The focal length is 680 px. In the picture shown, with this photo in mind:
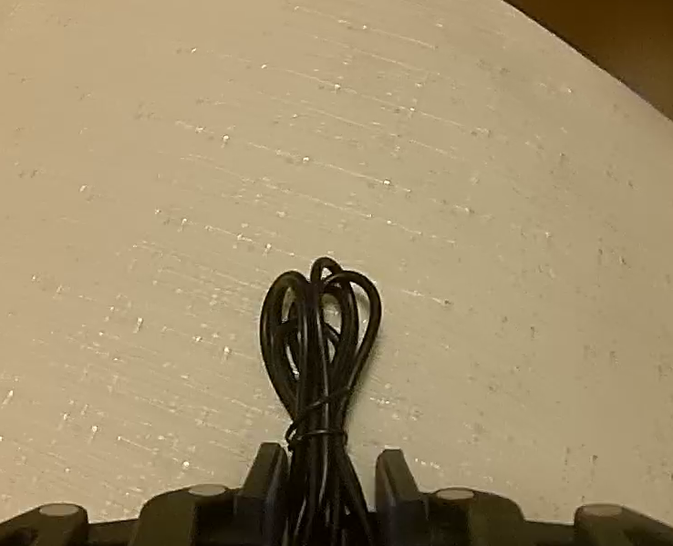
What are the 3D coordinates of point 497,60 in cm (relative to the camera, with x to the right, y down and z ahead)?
(6.0, -7.9, 24.0)

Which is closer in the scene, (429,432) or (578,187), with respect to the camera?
(429,432)

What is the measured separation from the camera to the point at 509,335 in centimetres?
19.1

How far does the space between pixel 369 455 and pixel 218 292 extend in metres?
0.062

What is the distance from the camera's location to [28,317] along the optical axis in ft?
0.589

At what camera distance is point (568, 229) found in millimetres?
209

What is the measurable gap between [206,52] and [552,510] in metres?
0.185

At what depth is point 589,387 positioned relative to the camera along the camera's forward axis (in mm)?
186

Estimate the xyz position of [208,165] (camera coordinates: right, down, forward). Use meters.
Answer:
(-0.040, -0.034, 0.207)

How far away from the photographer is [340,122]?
0.219 m

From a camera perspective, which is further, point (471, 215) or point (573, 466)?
point (471, 215)

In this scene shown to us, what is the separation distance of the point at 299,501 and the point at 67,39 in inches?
7.23

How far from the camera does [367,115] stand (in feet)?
0.726

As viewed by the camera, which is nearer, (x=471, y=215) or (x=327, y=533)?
(x=327, y=533)

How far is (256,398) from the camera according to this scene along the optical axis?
0.176m

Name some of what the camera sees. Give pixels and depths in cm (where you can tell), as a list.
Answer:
- cream tabletop (37, 230): 19.2 cm
- black cable (322, 448)

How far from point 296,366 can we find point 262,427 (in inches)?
0.72

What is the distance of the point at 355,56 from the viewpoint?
0.233 m
